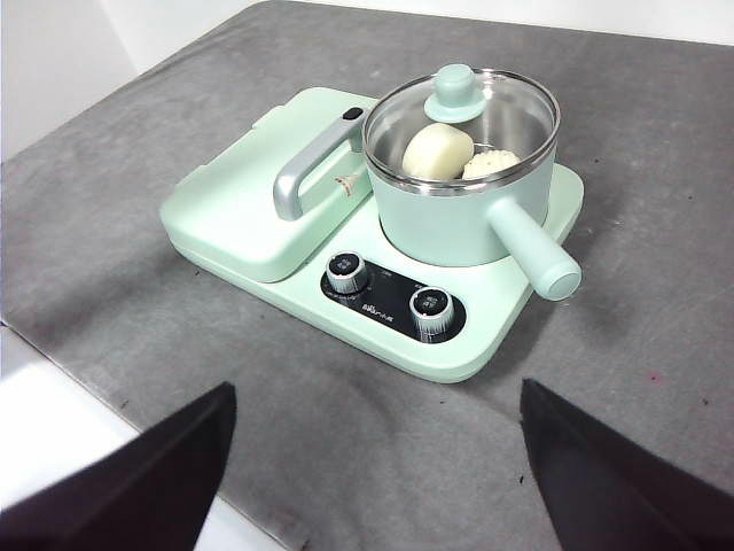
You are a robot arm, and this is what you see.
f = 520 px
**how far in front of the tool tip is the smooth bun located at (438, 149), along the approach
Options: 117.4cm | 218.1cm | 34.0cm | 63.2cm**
34.0cm

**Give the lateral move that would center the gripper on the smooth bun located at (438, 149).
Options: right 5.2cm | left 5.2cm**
right 5.2cm

